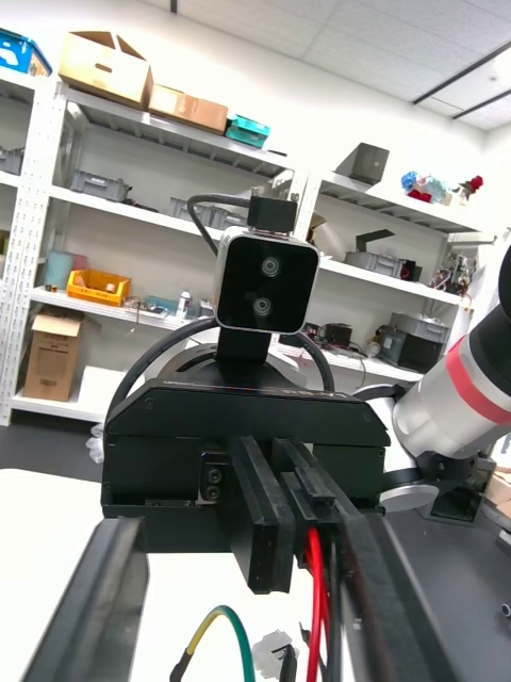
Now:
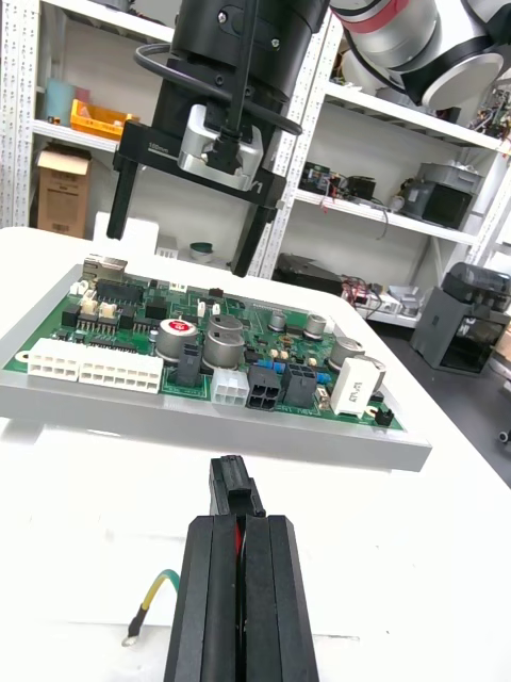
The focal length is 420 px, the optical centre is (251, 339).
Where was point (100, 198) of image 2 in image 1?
[89, 351]
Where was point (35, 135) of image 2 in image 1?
[32, 302]
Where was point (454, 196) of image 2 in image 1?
[425, 345]
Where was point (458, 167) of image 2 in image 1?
[425, 321]
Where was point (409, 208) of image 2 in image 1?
[385, 354]
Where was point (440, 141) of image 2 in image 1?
[407, 293]
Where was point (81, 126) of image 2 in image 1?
[76, 293]
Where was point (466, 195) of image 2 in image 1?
[436, 344]
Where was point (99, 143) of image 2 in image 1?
[91, 307]
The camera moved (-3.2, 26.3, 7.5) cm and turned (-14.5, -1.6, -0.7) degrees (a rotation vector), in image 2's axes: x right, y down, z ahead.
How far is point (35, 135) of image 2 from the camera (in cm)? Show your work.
Match in image 1: (32, 302)
Lens distortion: small
With the camera's turn undone = (32, 302) rotated by (14.5, 1.6, 0.7) degrees = (36, 189)
Disparity in y = 189 - 135 = 54 px
Pixels from centre = 189 - 339 = -150 px
Depth = (focal length · move down - pixels from centre · move ahead) / disparity = (420 · 26.3 - (-150) · 7.5) / 54 = (11046 - (-1125)) / 54 = 12171 / 54 = 225.4 cm
